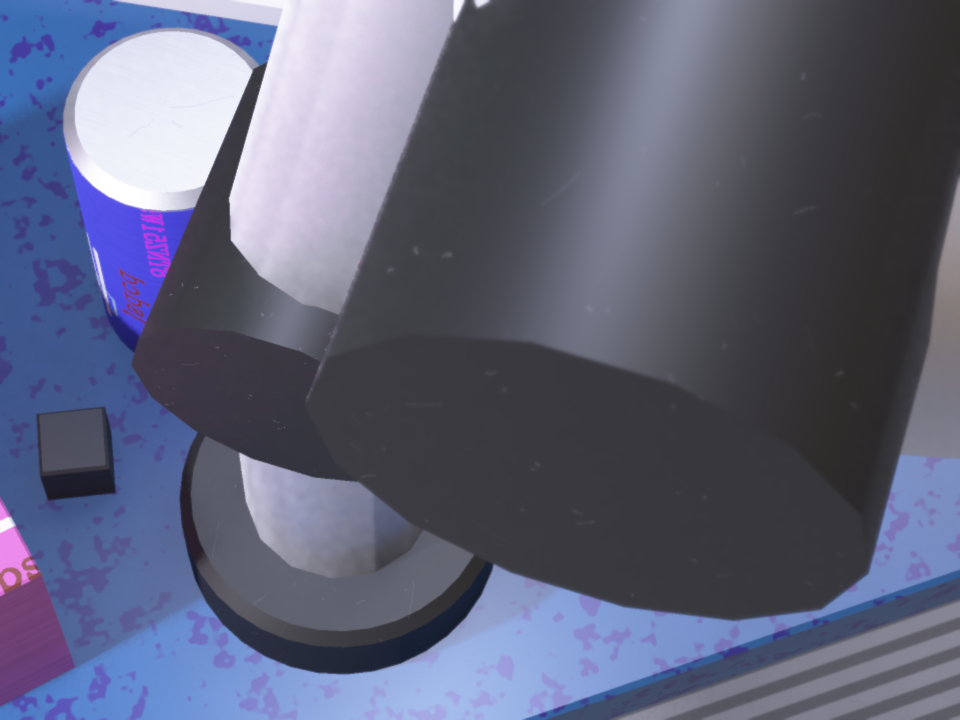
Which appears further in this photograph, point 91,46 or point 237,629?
point 91,46

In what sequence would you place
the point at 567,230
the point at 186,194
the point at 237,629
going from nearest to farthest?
1. the point at 567,230
2. the point at 186,194
3. the point at 237,629

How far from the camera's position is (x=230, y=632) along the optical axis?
0.81 meters

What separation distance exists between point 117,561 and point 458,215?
1.716 ft

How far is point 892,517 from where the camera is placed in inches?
32.81

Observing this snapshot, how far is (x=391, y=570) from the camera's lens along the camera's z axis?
782 mm

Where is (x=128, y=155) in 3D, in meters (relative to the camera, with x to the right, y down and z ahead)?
(-0.107, -0.062, 0.745)

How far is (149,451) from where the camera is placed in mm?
836

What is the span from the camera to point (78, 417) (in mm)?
815

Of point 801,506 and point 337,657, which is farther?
point 337,657

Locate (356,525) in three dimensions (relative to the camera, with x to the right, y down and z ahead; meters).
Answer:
(-0.038, 0.050, 0.743)

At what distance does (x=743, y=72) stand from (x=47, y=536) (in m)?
0.54

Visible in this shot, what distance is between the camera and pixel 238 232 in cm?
61.4

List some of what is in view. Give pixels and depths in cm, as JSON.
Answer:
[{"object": "cube", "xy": [75, 453], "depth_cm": 81.0}]

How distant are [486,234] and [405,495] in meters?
0.06

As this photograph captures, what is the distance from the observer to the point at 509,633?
2.660 feet

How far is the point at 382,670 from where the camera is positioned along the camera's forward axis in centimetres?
80.4

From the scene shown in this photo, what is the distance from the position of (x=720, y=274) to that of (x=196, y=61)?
478 mm
